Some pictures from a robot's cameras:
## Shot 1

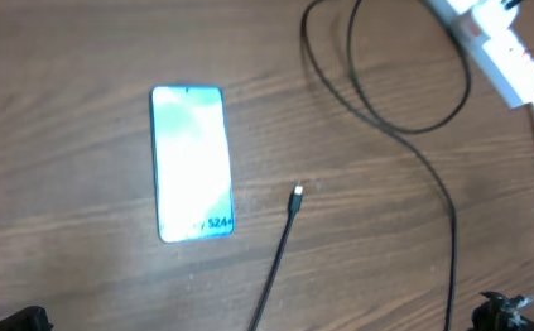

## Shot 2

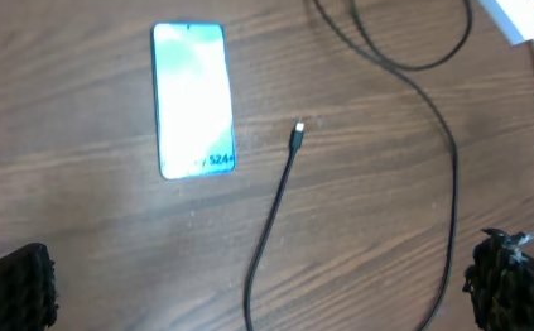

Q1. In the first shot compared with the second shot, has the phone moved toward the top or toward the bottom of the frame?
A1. Toward the bottom.

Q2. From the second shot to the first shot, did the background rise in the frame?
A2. No.

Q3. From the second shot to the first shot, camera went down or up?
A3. Up.

